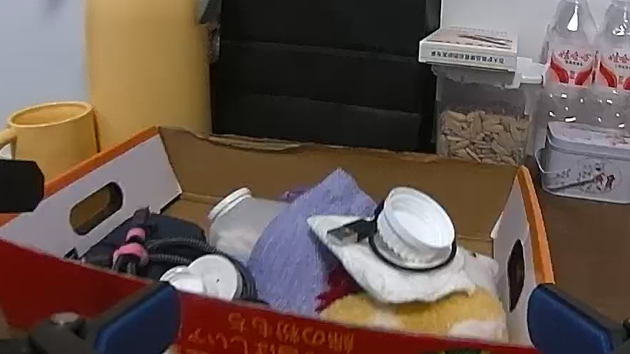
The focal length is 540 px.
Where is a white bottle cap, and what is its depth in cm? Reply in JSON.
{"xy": [416, 230], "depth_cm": 26.6}
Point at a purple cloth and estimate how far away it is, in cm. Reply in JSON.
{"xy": [288, 263], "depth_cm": 33.2}
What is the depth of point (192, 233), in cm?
37.6
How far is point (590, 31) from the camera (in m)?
0.576
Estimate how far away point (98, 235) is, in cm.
37.0
